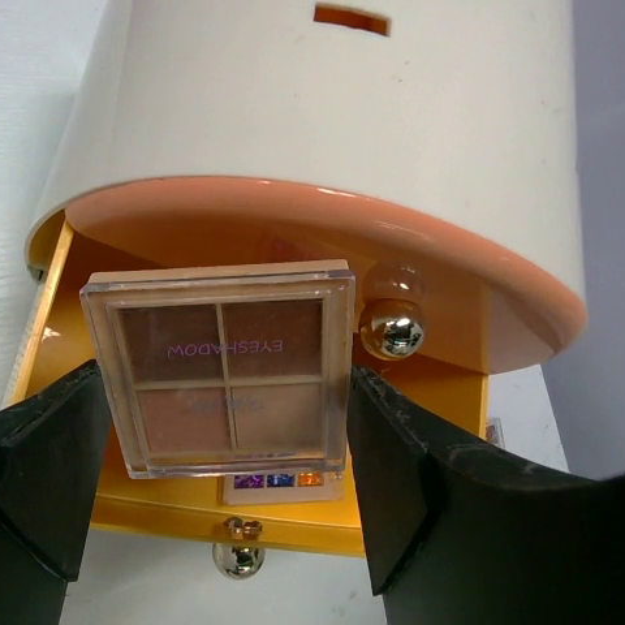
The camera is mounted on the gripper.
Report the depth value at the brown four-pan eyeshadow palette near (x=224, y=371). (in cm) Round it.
I'd say 14 centimeters.
